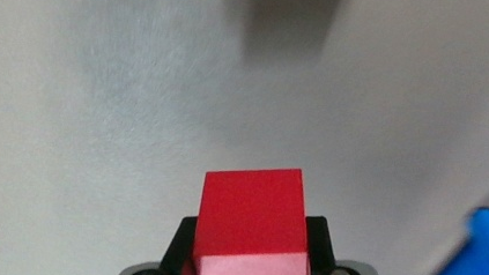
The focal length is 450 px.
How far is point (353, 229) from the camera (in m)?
0.312
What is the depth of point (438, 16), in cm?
21.0
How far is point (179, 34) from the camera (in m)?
0.201
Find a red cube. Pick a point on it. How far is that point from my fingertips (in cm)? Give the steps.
Where the fingertips would meet: at (254, 239), depth: about 16.4 cm
Red cube: at (251, 257), depth: about 13.3 cm
Ahead = object depth - fingertip depth = 13.3 - 16.4 = -3.1 cm
Right of the fingertips: about 0.1 cm
Down from the fingertips: about -0.6 cm
Distance = sqrt(ahead^2 + right^2 + down^2) = sqrt((-3.1)^2 + 0.1^2 + (-0.6)^2) = 3.2 cm
